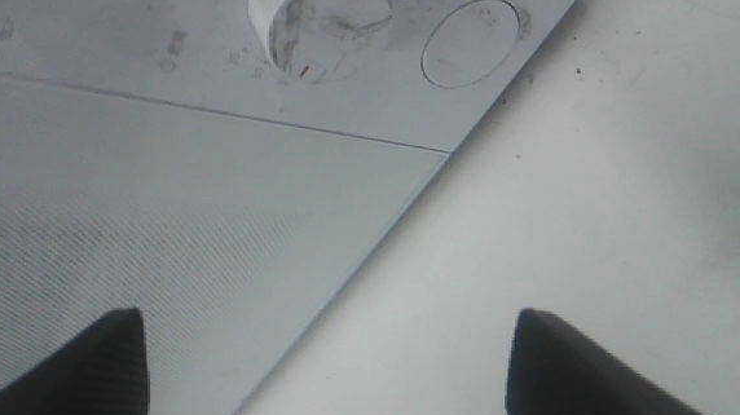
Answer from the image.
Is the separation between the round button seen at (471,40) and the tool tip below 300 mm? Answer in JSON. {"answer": true}
